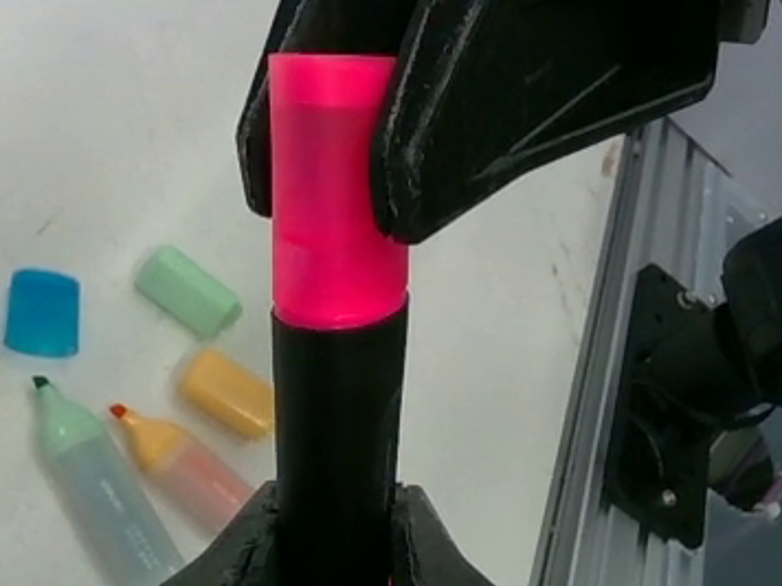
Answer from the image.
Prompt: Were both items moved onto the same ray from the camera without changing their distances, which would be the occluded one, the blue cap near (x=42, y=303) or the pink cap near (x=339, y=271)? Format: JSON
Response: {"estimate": "the blue cap"}

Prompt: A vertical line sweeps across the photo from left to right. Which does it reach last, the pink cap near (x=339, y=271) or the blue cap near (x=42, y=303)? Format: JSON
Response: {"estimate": "the pink cap"}

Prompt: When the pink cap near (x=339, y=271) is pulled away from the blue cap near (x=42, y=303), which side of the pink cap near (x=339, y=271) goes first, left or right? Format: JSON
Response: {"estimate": "right"}

